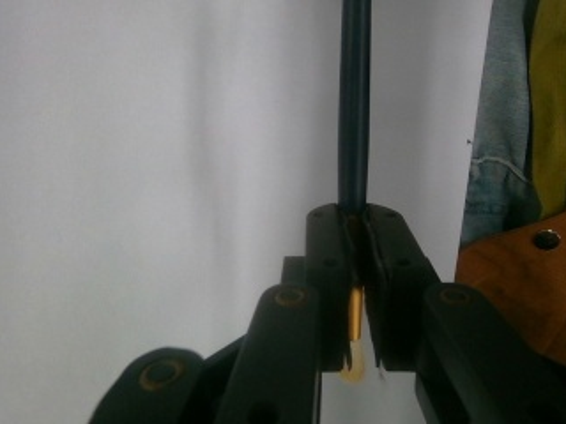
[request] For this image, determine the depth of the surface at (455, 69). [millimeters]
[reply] 166 millimeters
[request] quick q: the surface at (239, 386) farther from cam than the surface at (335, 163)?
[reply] no
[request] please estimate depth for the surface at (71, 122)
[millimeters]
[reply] 147 millimeters
